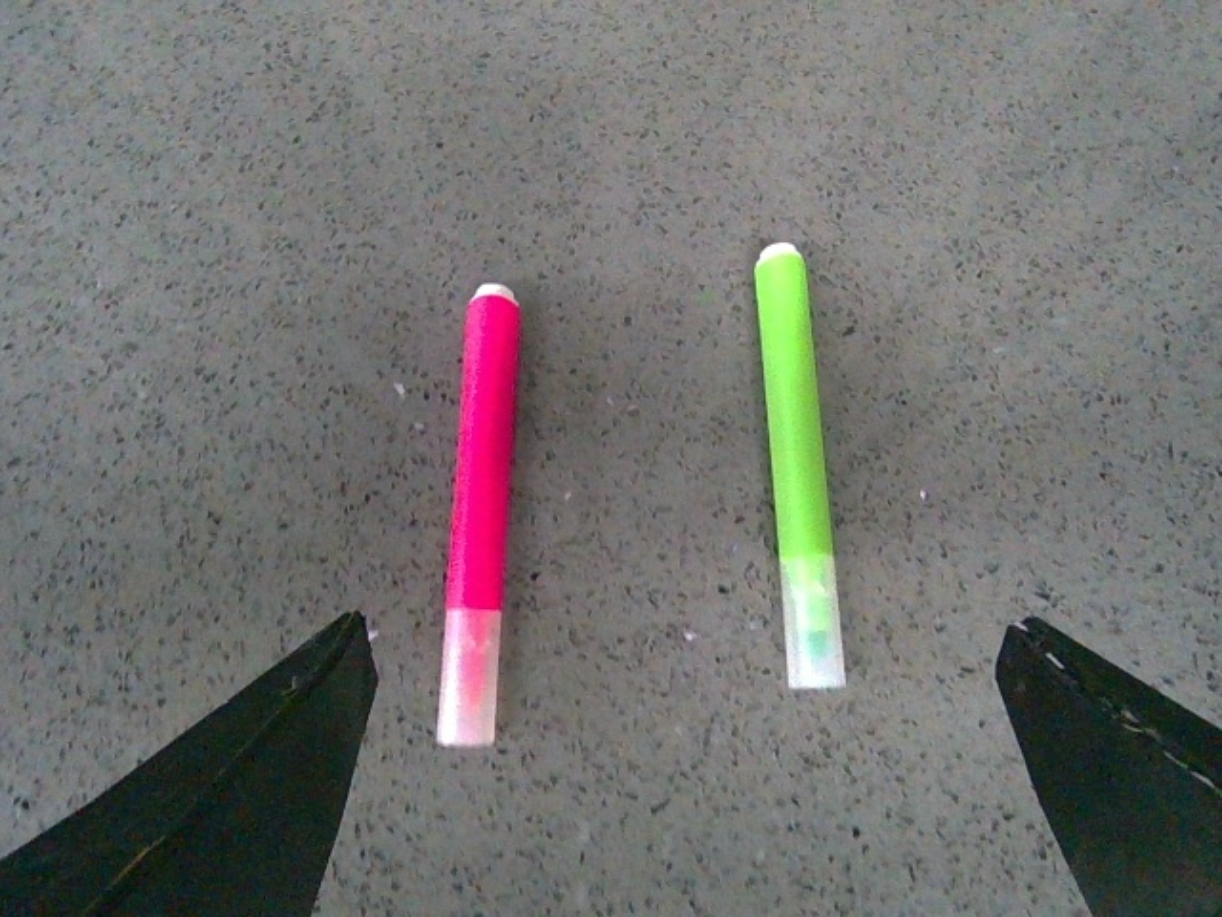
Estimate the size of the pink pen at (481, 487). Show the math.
Physical size ≈ 12.9 cm
Edges: (464, 746), (495, 285)
Size in pixels = sqrt((495 - 464)^2 + (746 - 285)^2) = 462 px
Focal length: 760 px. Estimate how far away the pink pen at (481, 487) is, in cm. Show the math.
Distance = focal length * physical size / size in pixels = 760 * 12.9 / 462 = 21.2 cm
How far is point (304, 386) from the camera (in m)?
0.23
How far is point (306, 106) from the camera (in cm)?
26.0
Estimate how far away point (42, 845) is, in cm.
6.2
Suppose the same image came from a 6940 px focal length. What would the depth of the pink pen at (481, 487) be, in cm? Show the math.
Distance = focal length * physical size / size in pixels = 6940 * 12.9 / 462 = 193.8 cm
